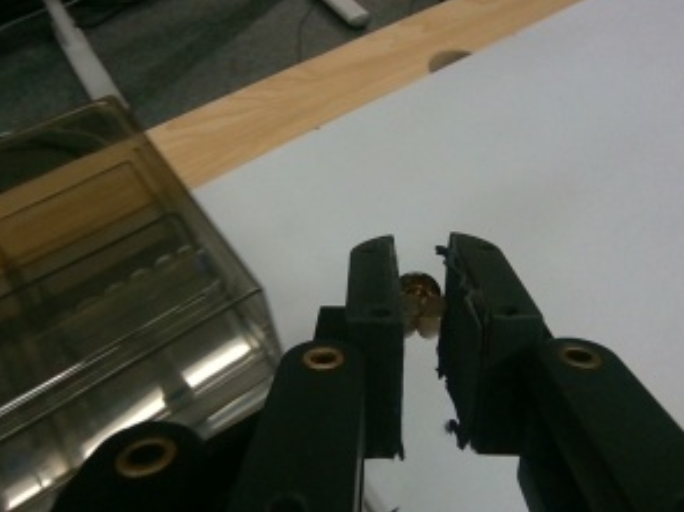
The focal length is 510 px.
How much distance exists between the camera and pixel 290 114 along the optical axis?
409mm

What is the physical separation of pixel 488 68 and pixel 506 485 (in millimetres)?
314

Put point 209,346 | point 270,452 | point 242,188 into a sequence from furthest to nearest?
point 242,188 → point 209,346 → point 270,452

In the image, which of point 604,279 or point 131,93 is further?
point 131,93

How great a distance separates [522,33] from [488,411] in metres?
0.431

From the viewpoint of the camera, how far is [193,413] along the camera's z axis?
7.83 inches

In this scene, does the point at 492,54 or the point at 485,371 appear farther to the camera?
the point at 492,54

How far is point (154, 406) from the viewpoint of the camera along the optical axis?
19.5 cm

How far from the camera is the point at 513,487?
8.87 inches

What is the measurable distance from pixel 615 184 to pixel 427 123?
13.6cm

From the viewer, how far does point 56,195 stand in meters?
0.246

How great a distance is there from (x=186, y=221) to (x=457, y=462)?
0.535 ft

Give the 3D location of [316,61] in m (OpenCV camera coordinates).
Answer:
(-0.022, -0.171, 0.446)

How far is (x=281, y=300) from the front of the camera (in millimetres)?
288

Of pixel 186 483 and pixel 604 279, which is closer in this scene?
pixel 186 483

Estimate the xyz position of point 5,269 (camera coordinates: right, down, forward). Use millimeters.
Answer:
(-163, 7, 254)

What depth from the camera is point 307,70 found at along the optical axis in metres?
0.441

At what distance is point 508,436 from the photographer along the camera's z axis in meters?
0.079

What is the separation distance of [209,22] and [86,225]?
148.3 centimetres

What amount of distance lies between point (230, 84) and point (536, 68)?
3.687 feet

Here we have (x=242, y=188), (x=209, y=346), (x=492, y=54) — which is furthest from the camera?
(x=492, y=54)

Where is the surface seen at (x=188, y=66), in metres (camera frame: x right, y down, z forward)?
(-0.422, -0.528, 1.429)

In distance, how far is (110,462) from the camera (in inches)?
2.38
